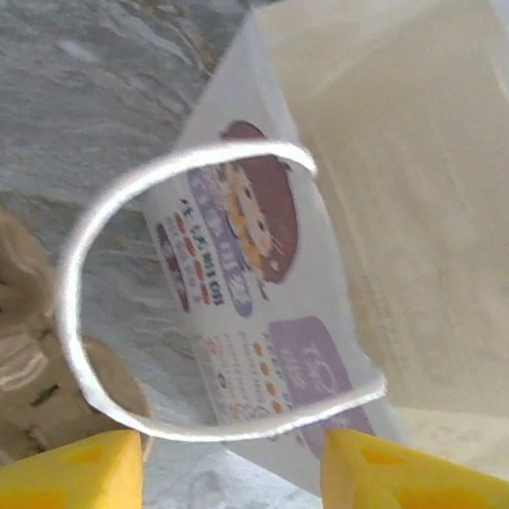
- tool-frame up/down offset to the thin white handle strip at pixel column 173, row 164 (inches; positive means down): -1.4
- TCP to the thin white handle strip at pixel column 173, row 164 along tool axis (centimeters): 6.0
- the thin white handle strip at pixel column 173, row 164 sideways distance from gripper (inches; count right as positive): -0.6
